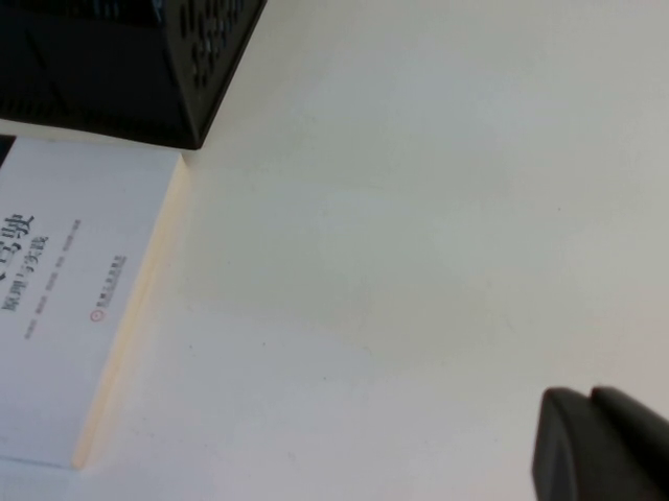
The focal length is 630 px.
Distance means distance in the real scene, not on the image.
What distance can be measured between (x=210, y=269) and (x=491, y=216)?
0.168 m

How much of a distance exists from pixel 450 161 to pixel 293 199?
0.338ft

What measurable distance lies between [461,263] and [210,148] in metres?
0.174

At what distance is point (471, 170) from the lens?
1.305ft

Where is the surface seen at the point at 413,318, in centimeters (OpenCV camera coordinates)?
(4.4, 3.0, 34.3)

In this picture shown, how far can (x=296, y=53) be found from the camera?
454 millimetres

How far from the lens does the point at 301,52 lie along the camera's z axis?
1.491 ft

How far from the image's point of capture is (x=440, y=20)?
1.553 feet

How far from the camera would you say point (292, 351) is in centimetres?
33.3

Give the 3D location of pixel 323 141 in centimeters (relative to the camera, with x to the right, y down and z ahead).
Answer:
(-0.6, -8.0, 41.0)

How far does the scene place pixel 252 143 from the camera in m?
0.409

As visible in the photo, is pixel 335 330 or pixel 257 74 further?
pixel 257 74

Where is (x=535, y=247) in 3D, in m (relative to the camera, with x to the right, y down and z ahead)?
(0.117, -0.010, 0.367)

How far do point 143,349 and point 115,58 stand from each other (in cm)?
15.9

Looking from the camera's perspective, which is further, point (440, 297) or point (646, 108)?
point (646, 108)

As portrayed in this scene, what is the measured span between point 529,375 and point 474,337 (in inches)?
1.31

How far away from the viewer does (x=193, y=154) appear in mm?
403

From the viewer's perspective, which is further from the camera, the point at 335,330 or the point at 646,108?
the point at 646,108

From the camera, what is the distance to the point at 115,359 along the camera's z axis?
321 mm

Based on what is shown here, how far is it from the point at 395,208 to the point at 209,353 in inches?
5.51

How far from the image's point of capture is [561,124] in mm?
418
